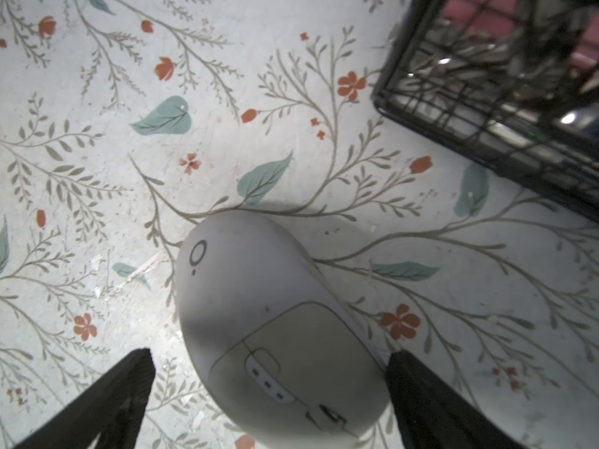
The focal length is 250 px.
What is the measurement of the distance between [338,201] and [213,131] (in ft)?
0.23

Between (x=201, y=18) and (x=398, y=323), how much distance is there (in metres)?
0.17

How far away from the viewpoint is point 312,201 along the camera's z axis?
0.12 meters

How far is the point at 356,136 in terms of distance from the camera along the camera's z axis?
12.2cm

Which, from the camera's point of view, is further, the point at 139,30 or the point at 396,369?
the point at 139,30

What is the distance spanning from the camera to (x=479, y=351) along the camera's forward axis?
0.12 m

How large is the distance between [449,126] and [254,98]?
0.293 ft

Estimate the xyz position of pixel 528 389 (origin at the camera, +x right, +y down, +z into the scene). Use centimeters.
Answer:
(9.7, 6.6, 12.1)

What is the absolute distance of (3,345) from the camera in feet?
0.41

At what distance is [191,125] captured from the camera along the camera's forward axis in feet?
0.41

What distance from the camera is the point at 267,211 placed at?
0.12 metres

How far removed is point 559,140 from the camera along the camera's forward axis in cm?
10.6

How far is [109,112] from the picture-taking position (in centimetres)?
12.4

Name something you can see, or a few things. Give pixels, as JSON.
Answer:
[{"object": "grey mouse", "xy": [274, 318]}, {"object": "black wire basket", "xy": [507, 97]}]

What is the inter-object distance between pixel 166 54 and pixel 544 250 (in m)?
0.20

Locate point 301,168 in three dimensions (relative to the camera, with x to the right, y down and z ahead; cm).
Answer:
(0.0, -2.5, 12.2)
